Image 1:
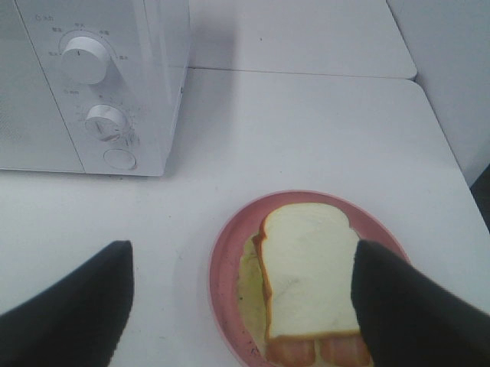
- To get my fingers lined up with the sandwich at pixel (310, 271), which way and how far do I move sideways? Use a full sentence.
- Relative to the jaws, the side-to-side position of the sandwich at pixel (310, 271) is 0.065m to the right.
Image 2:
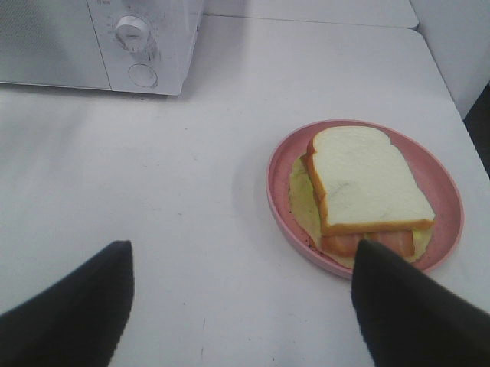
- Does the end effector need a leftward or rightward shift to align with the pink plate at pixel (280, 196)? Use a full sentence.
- Relative to the end effector, the pink plate at pixel (280, 196) falls on the right.
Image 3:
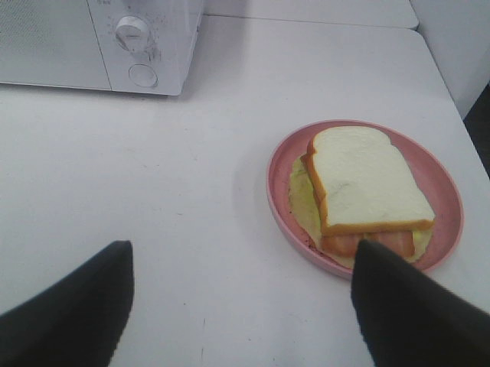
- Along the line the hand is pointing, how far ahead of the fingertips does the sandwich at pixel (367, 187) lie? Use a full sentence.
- The sandwich at pixel (367, 187) lies ahead of the gripper tips, along the gripper axis, by 0.248m.
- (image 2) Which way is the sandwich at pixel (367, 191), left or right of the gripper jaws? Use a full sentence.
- To reach the sandwich at pixel (367, 191), the hand has to go right.
